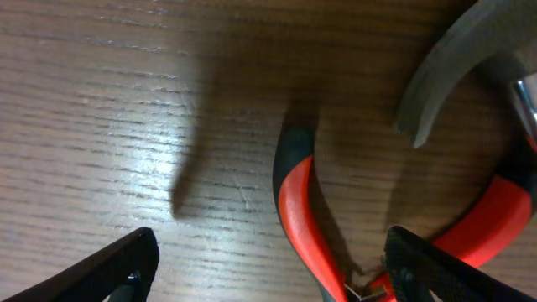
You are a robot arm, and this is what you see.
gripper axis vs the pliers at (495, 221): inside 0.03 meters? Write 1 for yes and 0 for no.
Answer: 0
